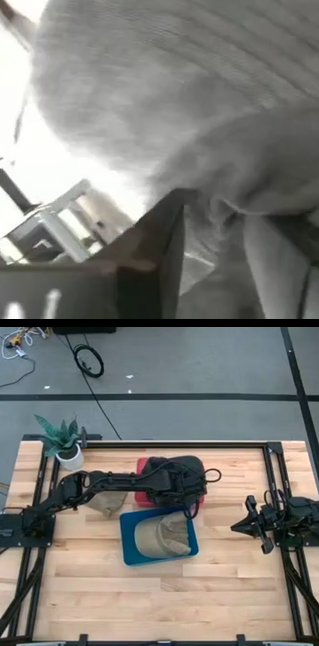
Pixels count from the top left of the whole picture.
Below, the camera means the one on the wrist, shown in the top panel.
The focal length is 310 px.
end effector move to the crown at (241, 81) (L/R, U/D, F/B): Right by 0.5 centimeters; up by 4.4 centimeters; back by 1.0 centimeters.
